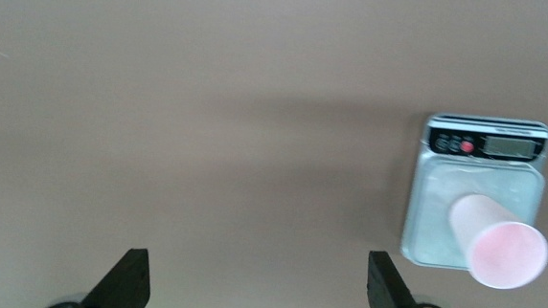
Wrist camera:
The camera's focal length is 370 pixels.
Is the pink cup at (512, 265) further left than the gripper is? Nope
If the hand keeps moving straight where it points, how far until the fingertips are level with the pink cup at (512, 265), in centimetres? 19.8 centimetres
